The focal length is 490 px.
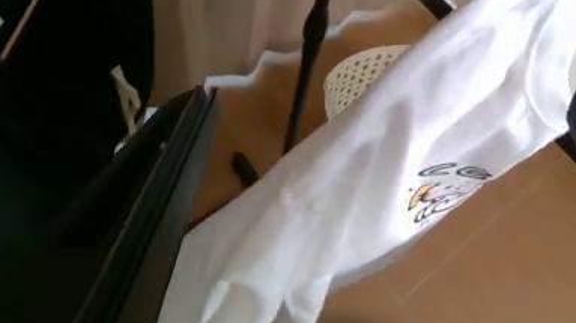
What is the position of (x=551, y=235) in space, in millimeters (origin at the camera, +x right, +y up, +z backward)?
(768, -217, -1368)

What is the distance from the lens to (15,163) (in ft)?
1.335

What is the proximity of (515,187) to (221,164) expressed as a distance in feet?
2.847

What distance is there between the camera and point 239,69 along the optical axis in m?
1.402

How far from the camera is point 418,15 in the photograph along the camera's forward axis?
1609mm

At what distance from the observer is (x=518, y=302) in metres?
1.281

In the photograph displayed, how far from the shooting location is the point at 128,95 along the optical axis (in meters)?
0.554

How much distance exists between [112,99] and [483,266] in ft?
3.730

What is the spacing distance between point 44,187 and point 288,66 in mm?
1111

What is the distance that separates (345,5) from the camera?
4.633ft

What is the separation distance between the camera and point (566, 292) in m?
1.296

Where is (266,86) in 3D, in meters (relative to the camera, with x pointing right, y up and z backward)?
(-0.057, 0.223, -1.450)

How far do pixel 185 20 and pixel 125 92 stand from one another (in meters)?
0.613

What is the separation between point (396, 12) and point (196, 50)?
0.746 meters

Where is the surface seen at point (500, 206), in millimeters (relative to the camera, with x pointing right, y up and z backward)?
(628, -134, -1405)

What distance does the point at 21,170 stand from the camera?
412 mm

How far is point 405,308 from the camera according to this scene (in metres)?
1.272
